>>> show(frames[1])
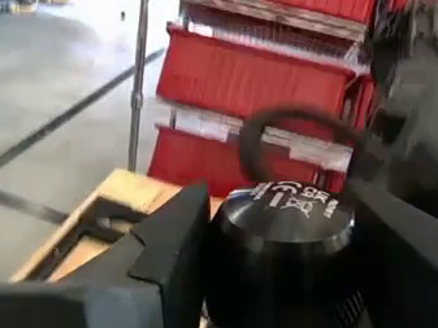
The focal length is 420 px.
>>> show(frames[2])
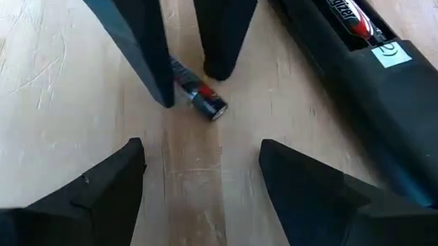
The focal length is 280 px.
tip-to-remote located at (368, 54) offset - 66 mm to the right, 37 mm up, 15 mm forward.
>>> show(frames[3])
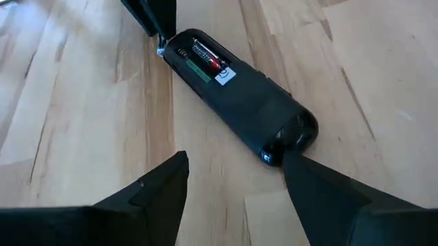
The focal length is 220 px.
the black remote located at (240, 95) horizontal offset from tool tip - 3 mm to the right.
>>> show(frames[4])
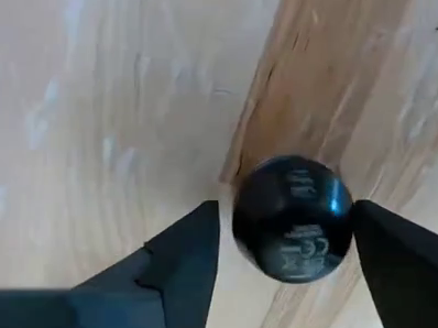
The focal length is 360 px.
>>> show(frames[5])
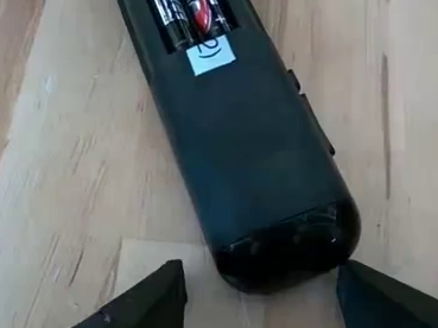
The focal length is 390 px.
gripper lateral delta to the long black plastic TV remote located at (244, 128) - 7 mm to the left.
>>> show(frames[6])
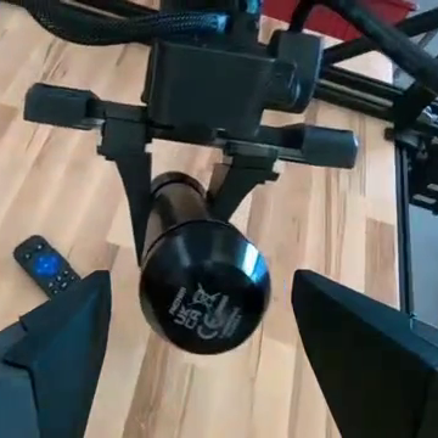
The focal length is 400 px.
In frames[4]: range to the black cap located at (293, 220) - 92 mm.
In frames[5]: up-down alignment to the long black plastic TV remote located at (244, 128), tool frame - 40 mm up.
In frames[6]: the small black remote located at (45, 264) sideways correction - 156 mm to the left.
